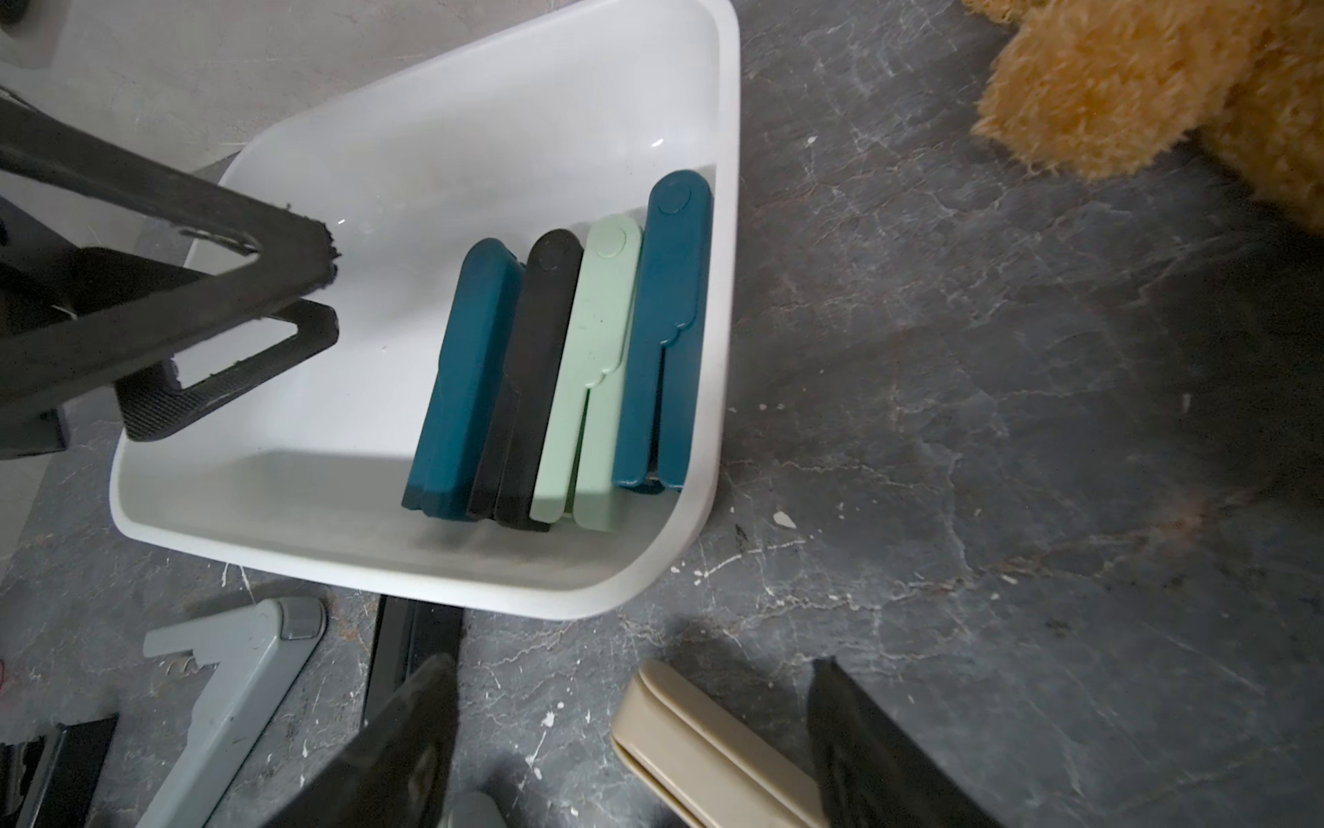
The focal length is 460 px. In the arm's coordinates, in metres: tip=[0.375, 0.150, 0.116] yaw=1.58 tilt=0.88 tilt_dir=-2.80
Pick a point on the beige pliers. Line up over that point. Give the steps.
Beige pliers: pixel (708, 746)
Spot straight below the gripper: (736, 639)
Offset right in the image ≈ -0.005 m
Offset up in the image ≈ -0.028 m
Image right, in the arm's axes = (cos(yaw), sin(yaw)) = (cos(1.58), sin(1.58)) = (-0.009, 1.000)
Image up, in the arm's axes = (-sin(yaw), cos(yaw)) = (-1.000, -0.009)
Move = offset right × image right + offset up × image up = -0.005 × (-0.009, 1.000) + (-0.028) × (-1.000, -0.009) = (0.028, -0.005) m
Goal = tip + move = (0.375, 0.150) + (0.028, -0.005) = (0.403, 0.145) m
Length of the move = √(0.028² + (-0.005)²) = 0.028 m
Lined up already (within 0.02 m)? 0.028 ≥ 0.02, so no
